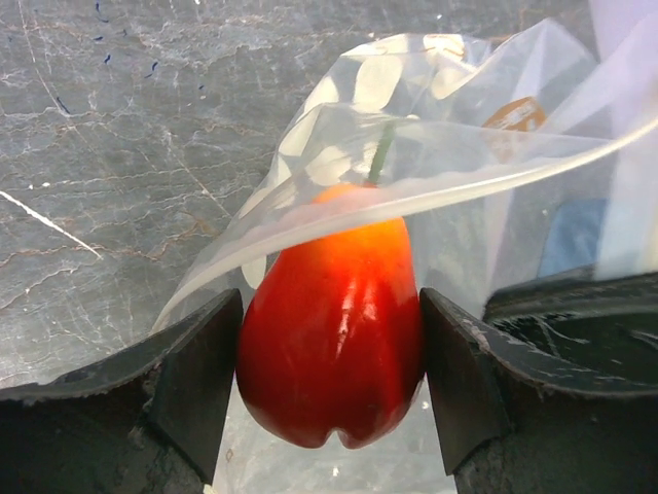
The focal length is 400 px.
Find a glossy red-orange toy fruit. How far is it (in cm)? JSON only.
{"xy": [330, 349], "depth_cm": 11.0}
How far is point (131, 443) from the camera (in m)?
0.068
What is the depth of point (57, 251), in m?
0.224
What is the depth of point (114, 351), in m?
0.231
